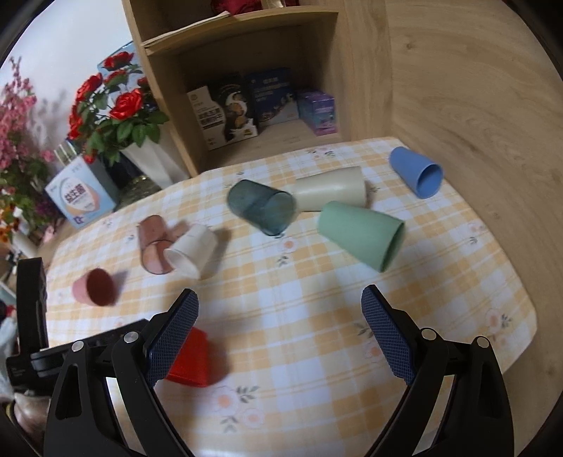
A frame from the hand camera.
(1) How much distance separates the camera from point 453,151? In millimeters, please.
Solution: Roughly 301 mm from the viewpoint.
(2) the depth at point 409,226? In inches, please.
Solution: Looks like 11.8 in.
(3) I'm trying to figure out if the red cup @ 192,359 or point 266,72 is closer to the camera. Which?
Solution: It looks like the red cup @ 192,359 is nearer.
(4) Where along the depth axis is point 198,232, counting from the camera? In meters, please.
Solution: The depth is 0.307 m.
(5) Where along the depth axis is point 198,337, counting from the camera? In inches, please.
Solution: I'd say 8.4 in.
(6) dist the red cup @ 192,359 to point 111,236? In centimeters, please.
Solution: Looks like 45.1 cm.
